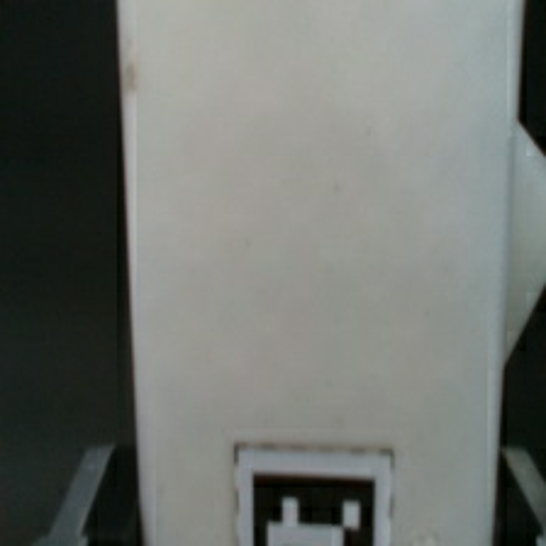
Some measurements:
**Question:** distance from camera to the spot at pixel column 52, row 352? Measure in millimetres.
**Answer:** 246 millimetres.

**Question:** Find the distance between the spot at pixel column 8, row 118 and the camera. Measure in millimetres.
**Answer:** 231 millimetres.

**Question:** how far away is the spot at pixel column 81, row 88 from the spot at pixel column 6, row 432
Measure in millimetres.
**Answer:** 139 millimetres.

**Question:** Could you work out the distance between the spot at pixel column 47, row 137 and the spot at pixel column 52, row 352? Measure in millimetres.
**Answer:** 76 millimetres.

